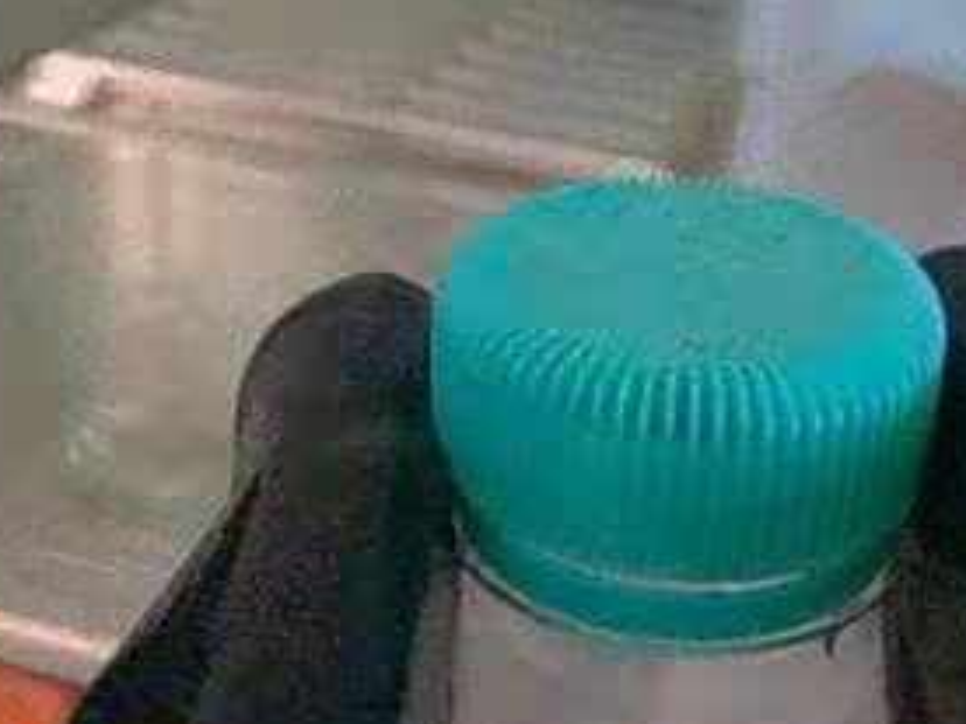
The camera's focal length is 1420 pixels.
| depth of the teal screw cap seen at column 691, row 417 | 7.0 cm |
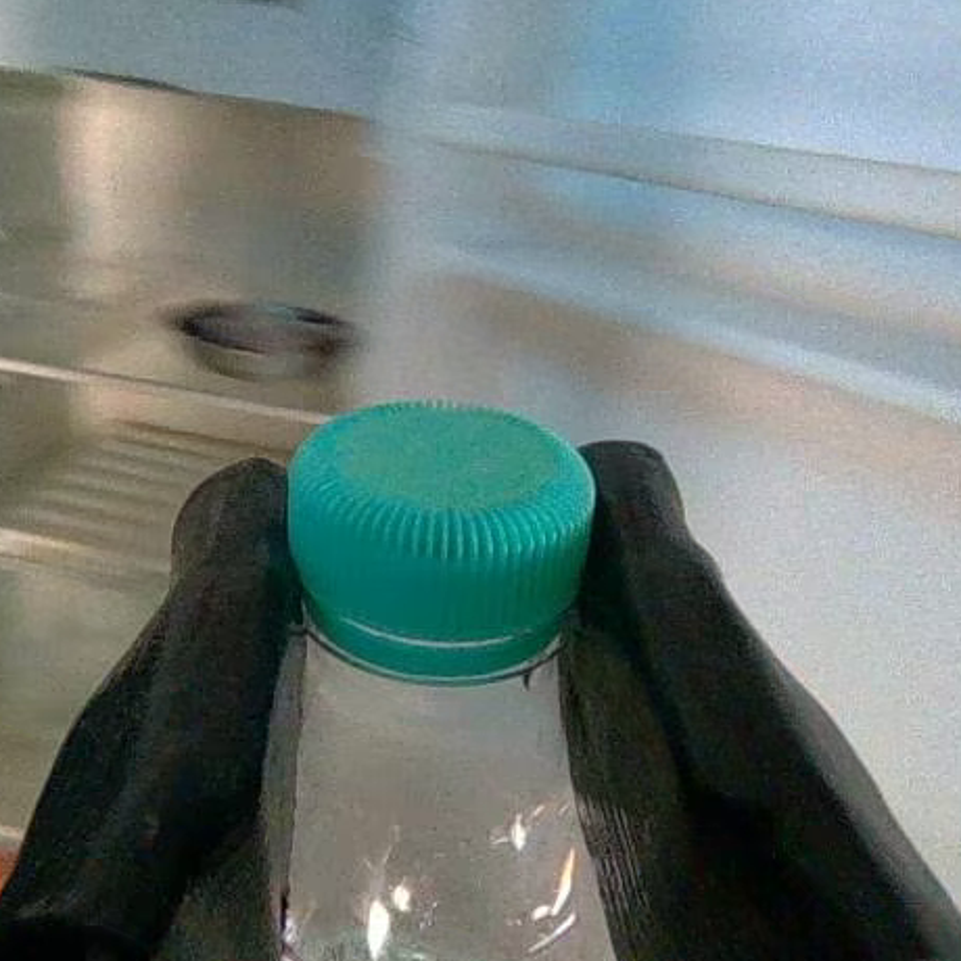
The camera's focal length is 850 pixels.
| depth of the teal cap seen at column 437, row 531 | 7.2 cm |
